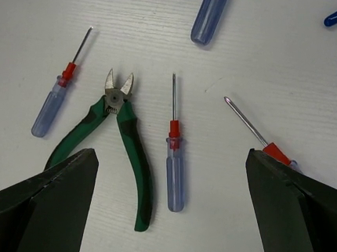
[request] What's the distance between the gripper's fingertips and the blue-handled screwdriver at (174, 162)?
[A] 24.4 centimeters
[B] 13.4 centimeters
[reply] B
